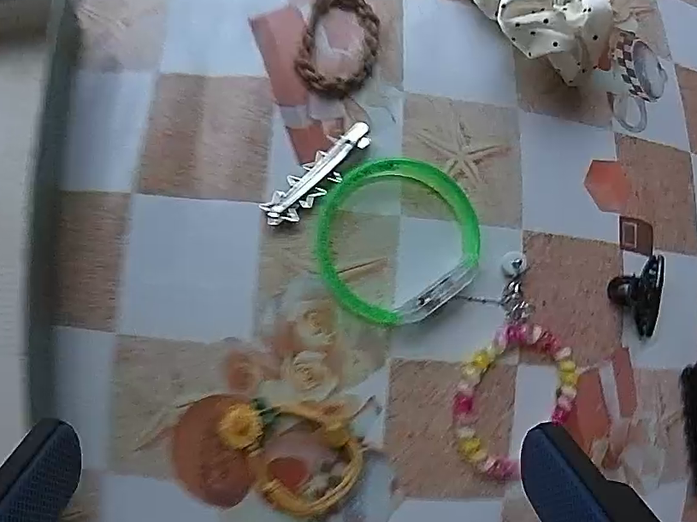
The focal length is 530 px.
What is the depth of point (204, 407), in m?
0.231
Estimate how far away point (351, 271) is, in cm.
24.2
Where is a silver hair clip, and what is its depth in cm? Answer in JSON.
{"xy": [284, 207], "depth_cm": 24.1}
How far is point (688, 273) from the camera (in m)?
0.248
